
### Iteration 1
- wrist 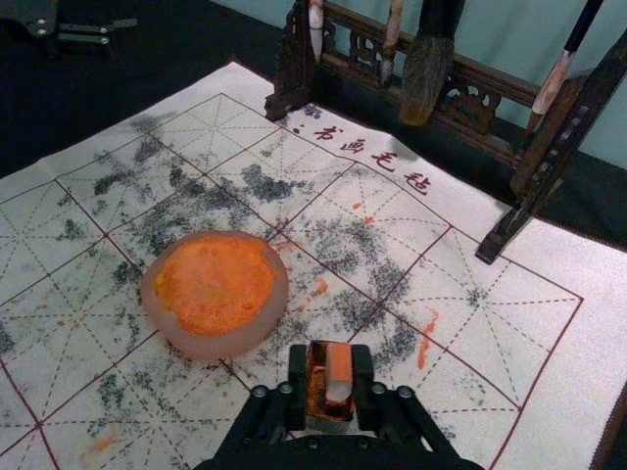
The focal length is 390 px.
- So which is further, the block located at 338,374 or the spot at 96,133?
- the spot at 96,133
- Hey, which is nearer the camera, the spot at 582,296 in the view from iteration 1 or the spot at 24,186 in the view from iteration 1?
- the spot at 582,296 in the view from iteration 1
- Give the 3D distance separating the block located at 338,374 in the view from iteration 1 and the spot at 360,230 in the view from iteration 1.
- 0.168 m

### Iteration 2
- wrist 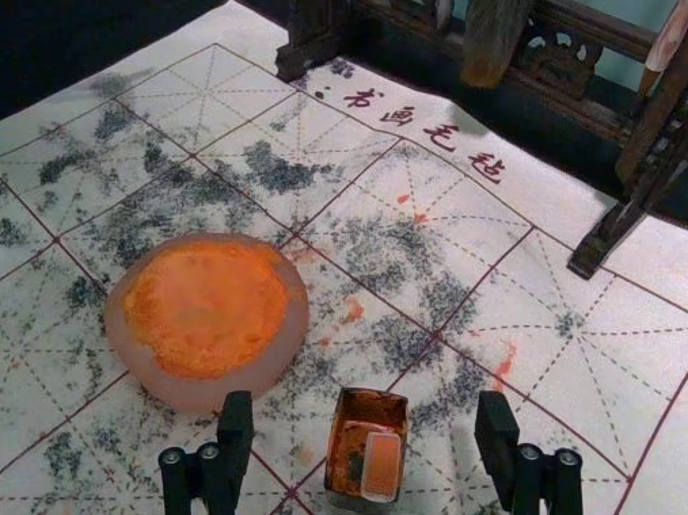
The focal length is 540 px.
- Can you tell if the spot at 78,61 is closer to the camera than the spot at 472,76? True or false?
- false
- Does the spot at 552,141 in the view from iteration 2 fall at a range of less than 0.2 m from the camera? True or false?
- false
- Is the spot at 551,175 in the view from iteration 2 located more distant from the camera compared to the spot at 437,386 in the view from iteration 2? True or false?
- true
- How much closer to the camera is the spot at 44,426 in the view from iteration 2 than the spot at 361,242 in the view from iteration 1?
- 0.050 m
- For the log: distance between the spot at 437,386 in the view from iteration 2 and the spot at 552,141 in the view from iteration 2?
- 0.191 m
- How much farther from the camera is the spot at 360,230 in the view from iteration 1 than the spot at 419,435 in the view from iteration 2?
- 0.062 m
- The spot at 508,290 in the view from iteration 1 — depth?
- 0.270 m
